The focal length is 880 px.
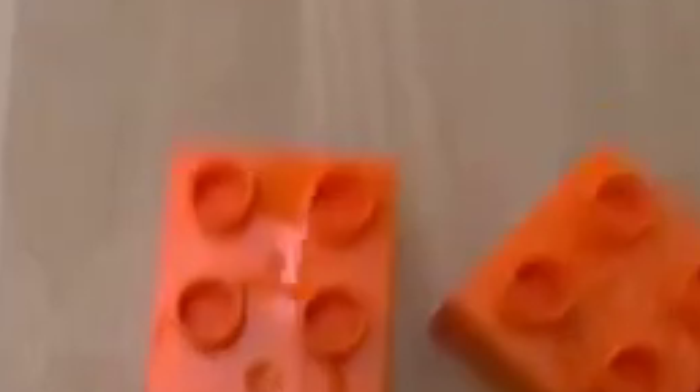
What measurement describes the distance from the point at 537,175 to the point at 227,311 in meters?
0.058

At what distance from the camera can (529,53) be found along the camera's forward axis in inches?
6.00

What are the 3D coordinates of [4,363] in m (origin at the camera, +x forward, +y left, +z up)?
(0.129, 0.053, -0.026)

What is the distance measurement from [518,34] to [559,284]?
5.1cm

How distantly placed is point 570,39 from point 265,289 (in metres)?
0.071

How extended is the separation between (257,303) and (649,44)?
0.268ft

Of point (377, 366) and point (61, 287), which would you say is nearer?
point (377, 366)

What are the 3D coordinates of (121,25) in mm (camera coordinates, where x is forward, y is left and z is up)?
(150, 39, 29)

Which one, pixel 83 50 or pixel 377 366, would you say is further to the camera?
pixel 83 50

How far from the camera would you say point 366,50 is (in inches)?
5.94

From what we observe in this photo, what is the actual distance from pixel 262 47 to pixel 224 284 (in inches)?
2.01

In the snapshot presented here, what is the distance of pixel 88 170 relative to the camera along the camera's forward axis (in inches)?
5.53

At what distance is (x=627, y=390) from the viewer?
0.379 ft

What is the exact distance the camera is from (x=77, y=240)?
0.448ft

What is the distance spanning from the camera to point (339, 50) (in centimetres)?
15.0

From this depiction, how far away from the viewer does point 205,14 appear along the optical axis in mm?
151

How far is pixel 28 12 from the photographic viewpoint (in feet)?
0.491

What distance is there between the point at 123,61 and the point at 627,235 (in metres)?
0.084

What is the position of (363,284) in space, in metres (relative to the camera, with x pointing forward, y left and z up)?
(0.116, -0.001, -0.012)

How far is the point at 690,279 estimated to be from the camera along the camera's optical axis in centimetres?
11.9
